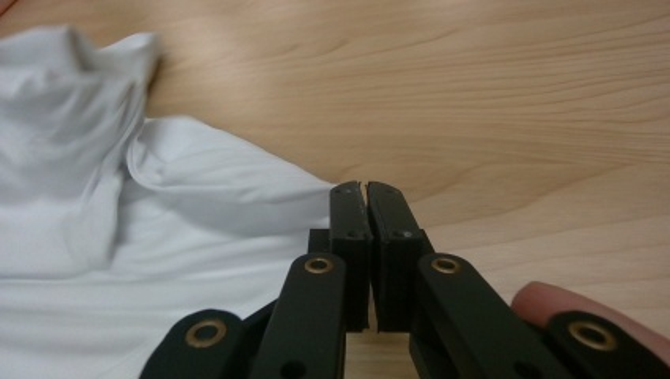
### which is deeper the spot at pixel (389,329) or the cloth at (196,229)
the cloth at (196,229)

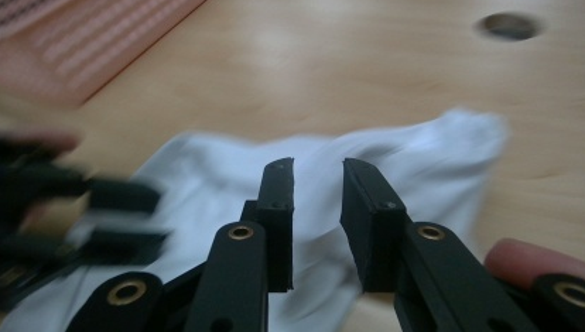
### which is deeper the spot at pixel (61,50) or the spot at pixel (170,311)
the spot at pixel (61,50)

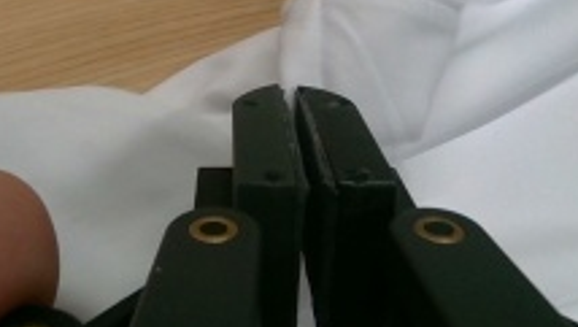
### which is deeper the white cloth at (368,31) or the spot at pixel (282,158)
the white cloth at (368,31)

